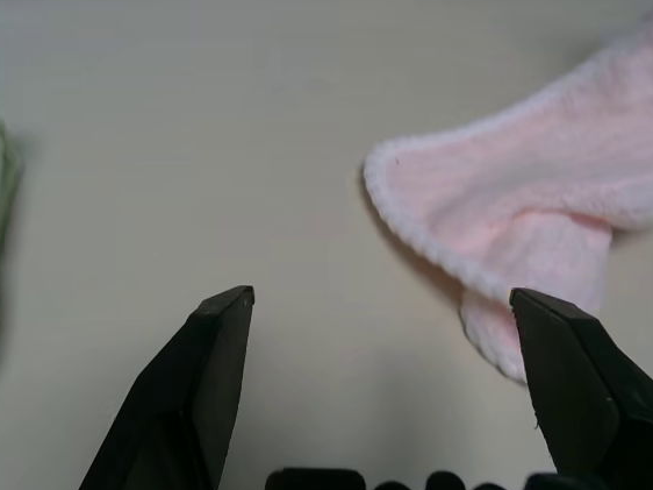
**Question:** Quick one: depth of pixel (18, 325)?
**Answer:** 17.1 cm

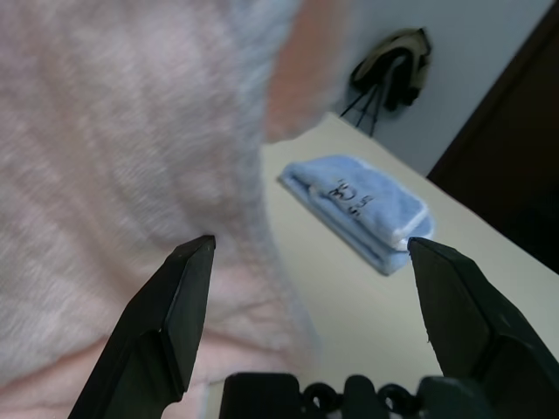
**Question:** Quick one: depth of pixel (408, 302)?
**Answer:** 31.9 cm

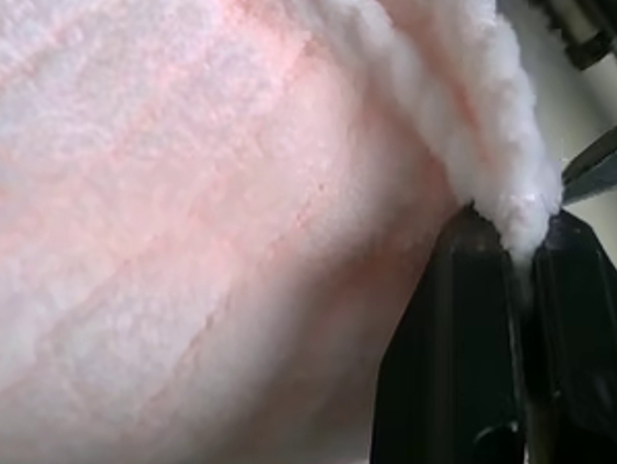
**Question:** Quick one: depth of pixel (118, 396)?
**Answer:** 13.1 cm

